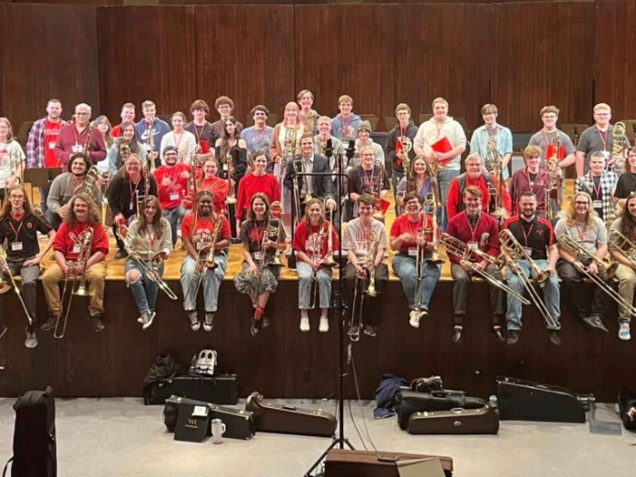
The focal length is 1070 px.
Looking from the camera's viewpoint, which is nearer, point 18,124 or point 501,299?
point 501,299

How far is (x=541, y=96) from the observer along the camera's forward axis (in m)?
15.5

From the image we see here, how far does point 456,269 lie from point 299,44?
7925mm

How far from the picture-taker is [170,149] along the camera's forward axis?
10207 millimetres

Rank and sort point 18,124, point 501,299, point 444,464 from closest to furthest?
point 444,464, point 501,299, point 18,124

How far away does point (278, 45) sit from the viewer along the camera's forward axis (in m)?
15.9

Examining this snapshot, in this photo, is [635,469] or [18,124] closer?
[635,469]

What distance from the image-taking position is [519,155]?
42.7 feet

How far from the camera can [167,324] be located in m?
8.99

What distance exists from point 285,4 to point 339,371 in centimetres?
977

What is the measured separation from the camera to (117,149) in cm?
1110

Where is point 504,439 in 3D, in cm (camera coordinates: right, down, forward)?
(140, 151, 800)

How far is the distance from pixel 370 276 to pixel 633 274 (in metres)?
2.11

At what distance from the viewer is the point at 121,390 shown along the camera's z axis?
910 cm

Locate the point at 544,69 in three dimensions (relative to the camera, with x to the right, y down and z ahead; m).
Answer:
(3.27, -2.45, 15.40)

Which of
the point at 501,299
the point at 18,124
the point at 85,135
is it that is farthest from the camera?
the point at 18,124

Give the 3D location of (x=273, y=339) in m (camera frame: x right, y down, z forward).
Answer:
(-0.38, 0.86, 8.99)

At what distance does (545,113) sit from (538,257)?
2371 mm

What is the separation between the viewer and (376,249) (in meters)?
8.79

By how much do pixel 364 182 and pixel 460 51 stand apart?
6163mm

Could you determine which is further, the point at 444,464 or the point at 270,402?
the point at 270,402

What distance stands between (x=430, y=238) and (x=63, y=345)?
10.6ft

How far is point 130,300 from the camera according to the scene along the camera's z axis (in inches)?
352
